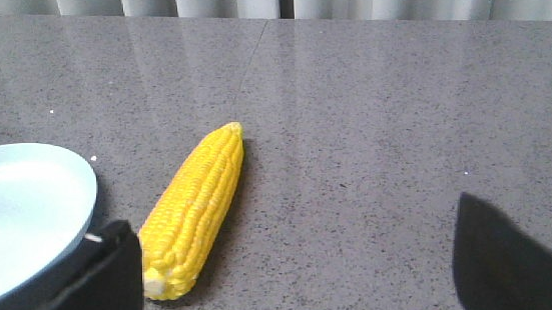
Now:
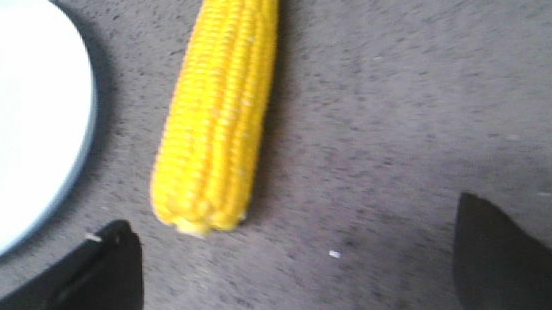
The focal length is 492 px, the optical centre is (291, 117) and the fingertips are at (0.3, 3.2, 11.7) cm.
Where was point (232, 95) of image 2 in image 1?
[203, 195]
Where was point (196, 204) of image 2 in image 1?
[165, 253]
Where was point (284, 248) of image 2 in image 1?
out of view
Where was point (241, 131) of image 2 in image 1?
[205, 218]
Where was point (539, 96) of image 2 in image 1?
[414, 230]
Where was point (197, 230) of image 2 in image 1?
[158, 282]
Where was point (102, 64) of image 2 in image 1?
[101, 199]
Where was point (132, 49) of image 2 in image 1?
[127, 191]
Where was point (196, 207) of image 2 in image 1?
[164, 255]
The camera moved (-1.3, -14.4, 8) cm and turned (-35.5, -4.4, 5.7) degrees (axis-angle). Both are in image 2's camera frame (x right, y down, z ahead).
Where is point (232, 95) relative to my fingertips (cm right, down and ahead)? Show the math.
Same point in image 1: (203, 195)
Lens distortion: small
With the camera's turn undone = (203, 195) rotated by (35.5, 4.4, -5.7) degrees = (228, -119)
Disparity in y = -119 - 95 = -214 px
Pixels from centre = -119 - 117 = -236 px
Depth = (focal length * move down - pixels from centre * move ahead) / disparity = (492 * (-14.4) - (-236) * 8) / (-214) = (-7084.8 - (-1888)) / (-214) = -5196.8 / (-214) = 24.3 cm
Right of the camera = (x - centre x) * depth / focal length = (232 - 291) * 24.3 / 492 = -2.9 cm
Down from the camera = (y - centre y) * depth / focal length = (95 - 117) * 24.3 / 492 = -1.1 cm
Offset = (right, down, depth) - fingertips = (-2.9, -1.1, 24.3) - (0.3, 3.2, 11.7) = (-3.2, -4.3, 12.6) cm
Would closing now pinch that exact spot? no
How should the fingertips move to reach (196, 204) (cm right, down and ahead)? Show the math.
Same point in image 1: (165, 253)
Lens distortion: small
With the camera's turn undone = (165, 253) rotated by (35.5, 4.4, -5.7) degrees = (202, -51)
Disparity in y = -51 - 204 = -255 px
Pixels from centre = -51 - 117 = -168 px
Depth = (focal length * move down - pixels from centre * move ahead) / disparity = (492 * (-14.4) - (-168) * 8) / (-255) = (-7084.8 - (-1344)) / (-255) = -5740.8 / (-255) = 22.5 cm
Right of the camera = (x - centre x) * depth / focal length = (196 - 291) * 22.5 / 492 = -4.3 cm
Down from the camera = (y - centre y) * depth / focal length = (204 - 117) * 22.5 / 492 = 4.0 cm
Offset = (right, down, depth) - fingertips = (-4.3, 4.0, 22.5) - (0.3, 3.2, 11.7) = (-4.6, 0.8, 10.8) cm
Would closing now pinch that exact spot? no
